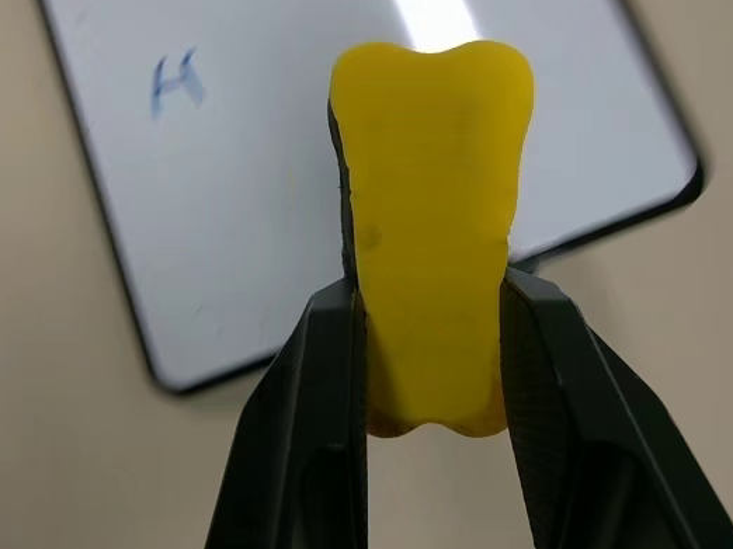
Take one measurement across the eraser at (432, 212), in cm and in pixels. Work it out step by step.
Physical size ≈ 6.1 cm
Edges: (432, 54), (432, 423)
Apparent size = 423 − 54 = 369 px
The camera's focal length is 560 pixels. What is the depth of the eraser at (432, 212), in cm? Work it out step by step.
Depth = focal length × physical size / apparent size = 560 × 6.1 / 369 = 9.3 cm
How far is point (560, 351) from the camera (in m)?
0.070
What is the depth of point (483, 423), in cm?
9.0
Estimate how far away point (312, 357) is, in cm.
7.1
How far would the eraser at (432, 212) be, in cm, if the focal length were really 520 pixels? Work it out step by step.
Depth = focal length × physical size / apparent size = 520 × 6.1 / 369 = 8.6 cm
